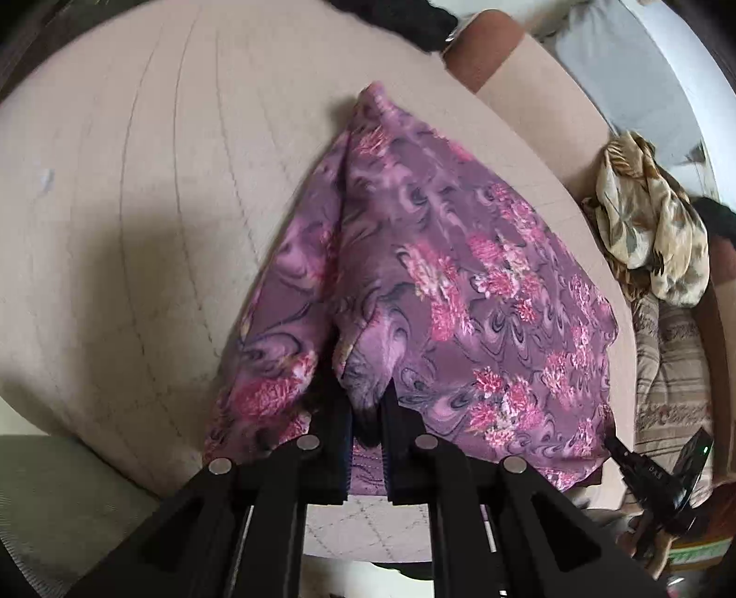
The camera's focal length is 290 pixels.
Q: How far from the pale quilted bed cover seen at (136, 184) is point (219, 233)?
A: Approx. 8.0 cm.
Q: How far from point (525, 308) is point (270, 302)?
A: Approx. 20.6 cm.
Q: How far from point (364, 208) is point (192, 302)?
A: Approx. 11.4 cm.
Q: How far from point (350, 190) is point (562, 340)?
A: Approx. 25.5 cm.
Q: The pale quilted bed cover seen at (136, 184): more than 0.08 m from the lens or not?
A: Yes.
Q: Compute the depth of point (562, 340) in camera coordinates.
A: Approx. 25.0 cm.
